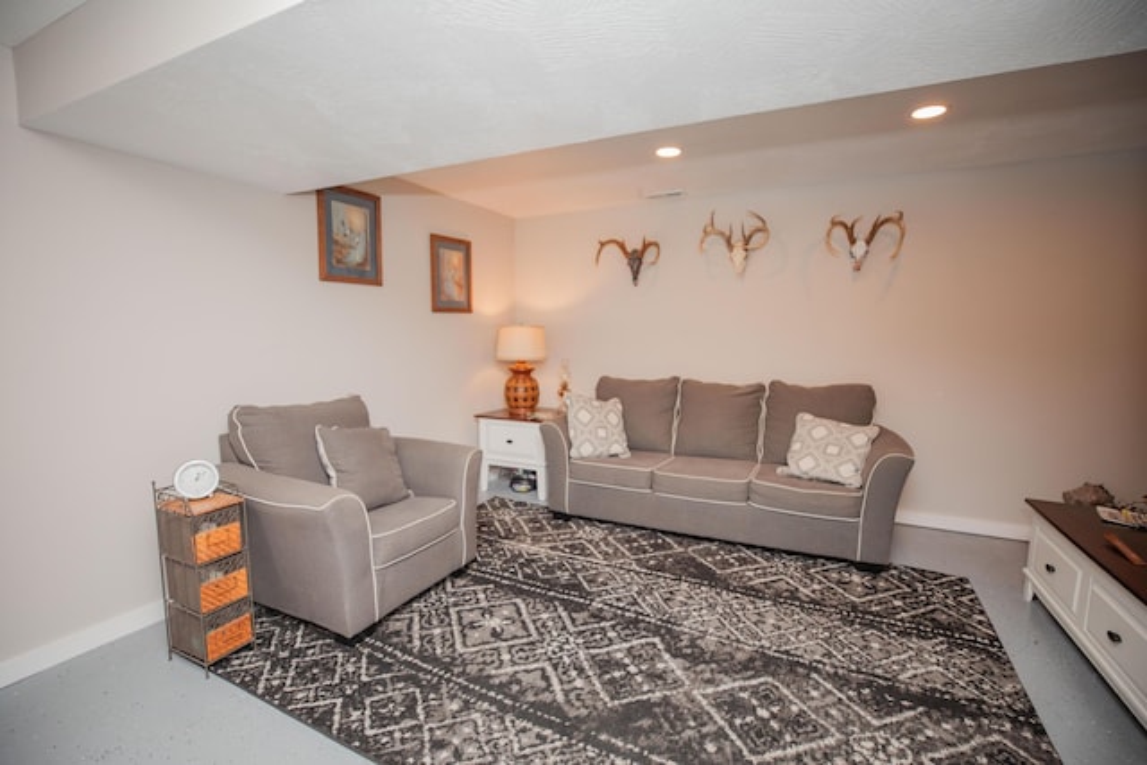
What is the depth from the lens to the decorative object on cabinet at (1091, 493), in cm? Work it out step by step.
Edges: (1062, 493), (1114, 497)
True size across the view ≈ 29.0 cm
Apparent size = √((1114 − 1062)² + (497 − 493)²) = 52 px
Focal length ≈ 530 px
Distance = focal length × true size ÷ apparent size = 530 × 29.0 ÷ 52 = 295.6 cm
